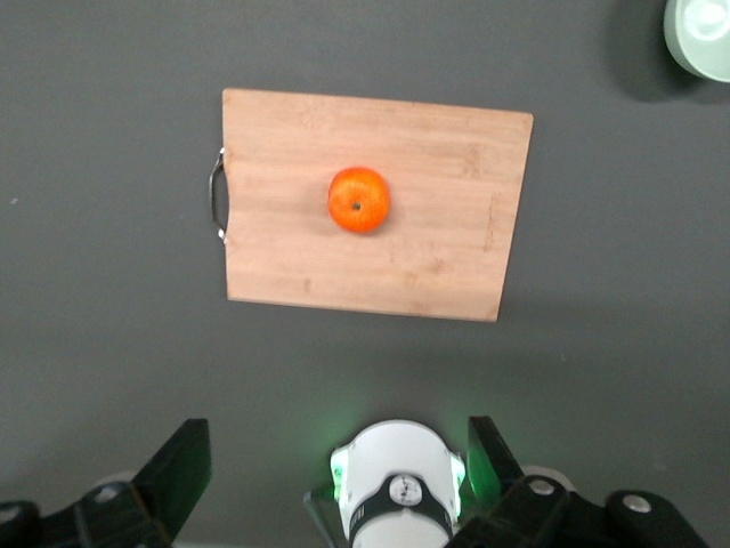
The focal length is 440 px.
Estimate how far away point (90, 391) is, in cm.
59.5
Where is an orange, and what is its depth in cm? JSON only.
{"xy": [358, 202], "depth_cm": 44.2}
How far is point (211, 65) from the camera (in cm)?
46.7
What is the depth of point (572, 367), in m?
0.568
